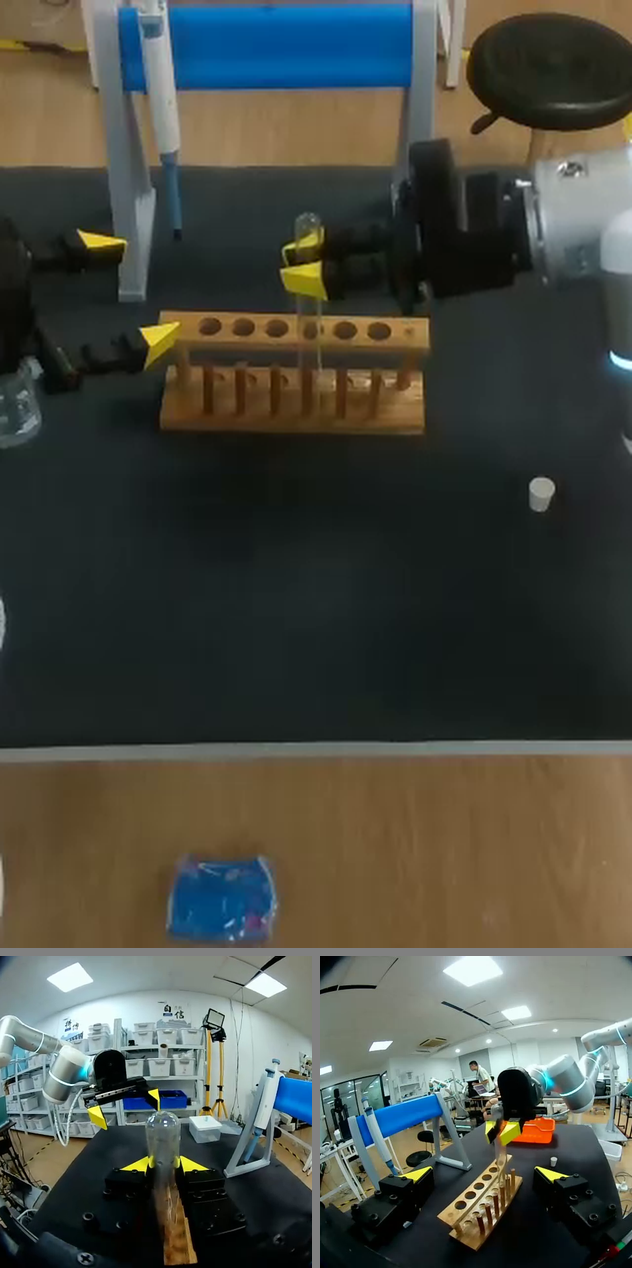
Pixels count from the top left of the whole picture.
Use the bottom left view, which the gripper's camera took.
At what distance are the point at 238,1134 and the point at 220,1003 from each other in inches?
105.41

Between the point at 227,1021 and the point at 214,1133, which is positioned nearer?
the point at 214,1133

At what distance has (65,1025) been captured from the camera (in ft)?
6.331

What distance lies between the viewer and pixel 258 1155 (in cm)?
35.1

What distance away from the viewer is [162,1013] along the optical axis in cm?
191.0

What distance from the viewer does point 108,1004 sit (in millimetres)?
1835

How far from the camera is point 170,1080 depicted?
226.3cm

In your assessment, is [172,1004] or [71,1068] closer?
[71,1068]

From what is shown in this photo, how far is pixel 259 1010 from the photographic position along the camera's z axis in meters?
1.717

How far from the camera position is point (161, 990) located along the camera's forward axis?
1.758 meters

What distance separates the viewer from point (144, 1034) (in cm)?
164.5

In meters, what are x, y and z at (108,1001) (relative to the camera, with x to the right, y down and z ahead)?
(-0.938, -2.022, 1.817)

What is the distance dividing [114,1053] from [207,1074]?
1.574 meters

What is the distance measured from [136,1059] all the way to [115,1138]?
53.62 inches

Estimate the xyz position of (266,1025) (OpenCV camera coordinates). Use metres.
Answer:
(2.418, -1.916, 1.814)

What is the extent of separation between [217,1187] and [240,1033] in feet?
9.449

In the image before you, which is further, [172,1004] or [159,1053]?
[172,1004]
